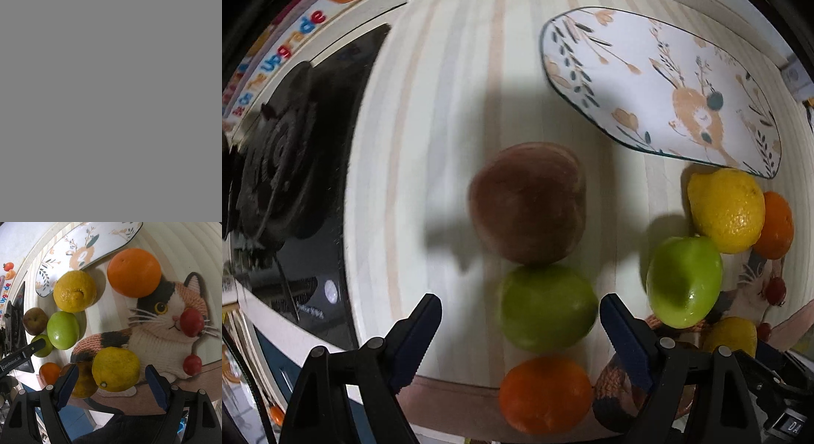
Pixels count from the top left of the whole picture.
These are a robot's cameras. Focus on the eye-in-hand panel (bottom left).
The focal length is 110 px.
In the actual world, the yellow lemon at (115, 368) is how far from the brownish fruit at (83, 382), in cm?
5.9 centimetres.
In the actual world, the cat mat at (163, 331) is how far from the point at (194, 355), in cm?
5.3 centimetres.
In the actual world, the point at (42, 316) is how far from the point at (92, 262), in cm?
15.6 centimetres.
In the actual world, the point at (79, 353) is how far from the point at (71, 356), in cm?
2.4 centimetres.
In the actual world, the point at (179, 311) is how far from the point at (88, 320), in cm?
13.5 centimetres.
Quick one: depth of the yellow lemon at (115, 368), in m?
0.099 metres.
